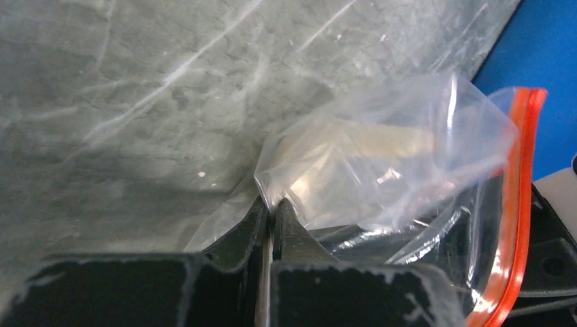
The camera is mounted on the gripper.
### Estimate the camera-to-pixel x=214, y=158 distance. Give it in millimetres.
130 millimeters

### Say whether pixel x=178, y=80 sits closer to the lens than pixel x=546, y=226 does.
yes

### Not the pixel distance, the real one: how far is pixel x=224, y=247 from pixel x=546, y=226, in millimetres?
151 millimeters

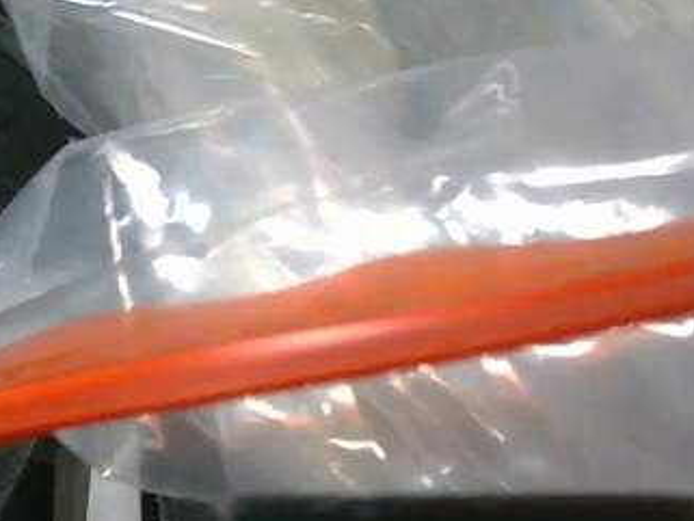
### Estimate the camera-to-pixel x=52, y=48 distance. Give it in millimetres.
142 millimeters

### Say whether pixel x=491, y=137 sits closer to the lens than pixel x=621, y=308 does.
no

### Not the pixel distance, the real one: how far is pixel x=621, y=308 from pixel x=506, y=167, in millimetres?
52 millimeters

